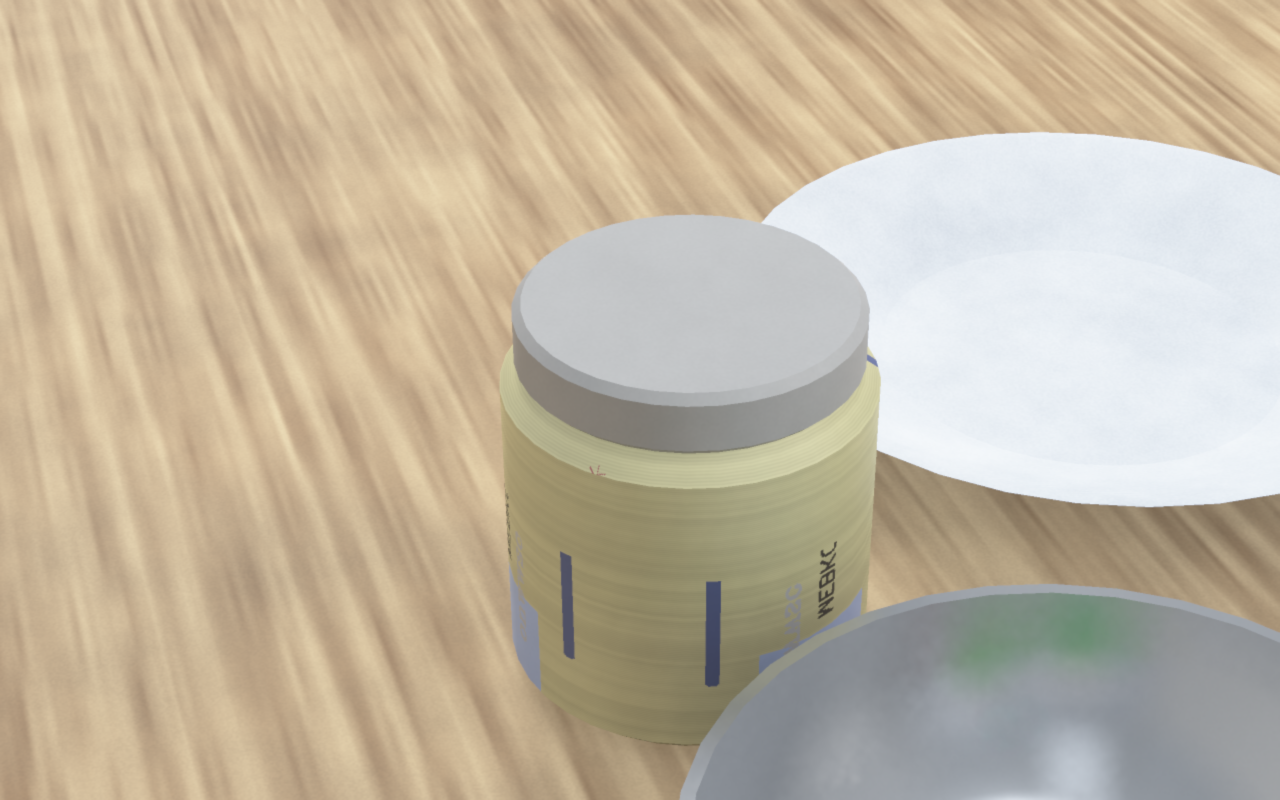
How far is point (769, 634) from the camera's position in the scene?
1.560ft

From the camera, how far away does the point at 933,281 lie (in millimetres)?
657

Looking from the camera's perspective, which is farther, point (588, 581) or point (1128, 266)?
point (1128, 266)

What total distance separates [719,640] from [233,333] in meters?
0.230

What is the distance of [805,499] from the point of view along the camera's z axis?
460mm

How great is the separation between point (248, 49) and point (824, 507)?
16.28 inches

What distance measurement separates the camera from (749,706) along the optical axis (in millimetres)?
442

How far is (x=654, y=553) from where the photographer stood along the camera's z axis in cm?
46.0

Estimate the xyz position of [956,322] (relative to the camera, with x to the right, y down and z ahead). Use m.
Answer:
(0.092, -0.022, 0.637)

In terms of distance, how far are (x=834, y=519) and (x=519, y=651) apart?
8.7cm

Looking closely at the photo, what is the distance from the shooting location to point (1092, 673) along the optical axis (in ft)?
1.548

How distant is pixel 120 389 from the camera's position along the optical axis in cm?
61.9

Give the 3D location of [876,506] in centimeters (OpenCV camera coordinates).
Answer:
(6.1, 2.8, 57.1)

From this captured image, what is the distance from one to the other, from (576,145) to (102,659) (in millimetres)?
283

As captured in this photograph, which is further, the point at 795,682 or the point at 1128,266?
the point at 1128,266

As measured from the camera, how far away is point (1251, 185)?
2.201 feet

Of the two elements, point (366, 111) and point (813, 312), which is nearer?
point (813, 312)
